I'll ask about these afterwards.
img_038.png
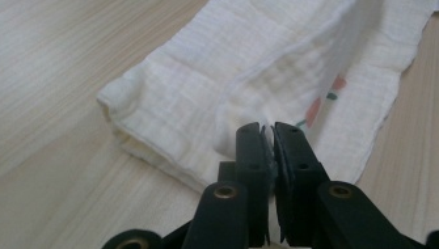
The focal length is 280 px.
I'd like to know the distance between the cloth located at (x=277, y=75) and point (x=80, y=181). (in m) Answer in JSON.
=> {"estimate_m": 0.112}
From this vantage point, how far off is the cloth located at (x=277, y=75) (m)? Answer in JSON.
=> {"estimate_m": 0.155}
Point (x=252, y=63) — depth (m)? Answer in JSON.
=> {"estimate_m": 0.171}
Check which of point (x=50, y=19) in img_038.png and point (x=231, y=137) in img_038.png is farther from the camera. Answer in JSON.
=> {"estimate": "point (x=50, y=19) in img_038.png"}
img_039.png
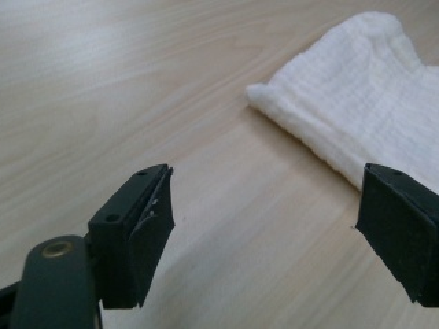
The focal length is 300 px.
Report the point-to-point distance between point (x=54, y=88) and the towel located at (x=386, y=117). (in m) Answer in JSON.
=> {"estimate_m": 0.208}
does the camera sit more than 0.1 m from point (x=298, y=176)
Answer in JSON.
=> {"estimate": true}
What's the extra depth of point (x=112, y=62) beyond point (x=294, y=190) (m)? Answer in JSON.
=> {"estimate_m": 0.038}
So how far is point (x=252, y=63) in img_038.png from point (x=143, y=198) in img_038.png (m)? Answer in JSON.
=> {"estimate_m": 0.098}
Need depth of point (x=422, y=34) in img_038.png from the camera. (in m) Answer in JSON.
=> {"estimate_m": 0.208}
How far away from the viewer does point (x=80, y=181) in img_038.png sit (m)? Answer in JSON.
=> {"estimate_m": 0.135}
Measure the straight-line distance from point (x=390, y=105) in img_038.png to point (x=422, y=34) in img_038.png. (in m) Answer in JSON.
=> {"estimate_m": 0.091}
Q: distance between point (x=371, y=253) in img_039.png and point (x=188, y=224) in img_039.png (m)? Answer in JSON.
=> {"estimate_m": 0.096}
